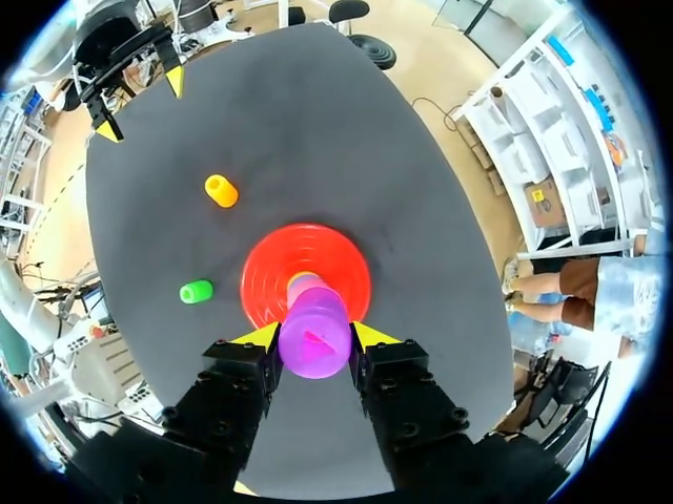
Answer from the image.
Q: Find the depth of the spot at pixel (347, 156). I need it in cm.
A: About 31.2 cm.
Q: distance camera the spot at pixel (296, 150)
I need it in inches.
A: About 12.1 in.
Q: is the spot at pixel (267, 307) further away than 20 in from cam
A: No.
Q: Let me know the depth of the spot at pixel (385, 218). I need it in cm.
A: About 30.8 cm.
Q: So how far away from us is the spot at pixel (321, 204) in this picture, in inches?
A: About 11.9 in.
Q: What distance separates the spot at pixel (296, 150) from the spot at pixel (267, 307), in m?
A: About 0.223 m.
